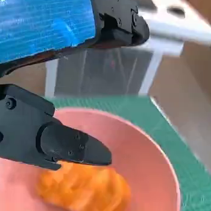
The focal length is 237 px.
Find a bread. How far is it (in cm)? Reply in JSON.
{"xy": [87, 190], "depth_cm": 25.5}
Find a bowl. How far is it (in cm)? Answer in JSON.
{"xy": [150, 160], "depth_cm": 28.6}
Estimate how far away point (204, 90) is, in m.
2.05
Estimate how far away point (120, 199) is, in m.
0.26
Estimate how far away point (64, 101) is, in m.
0.49
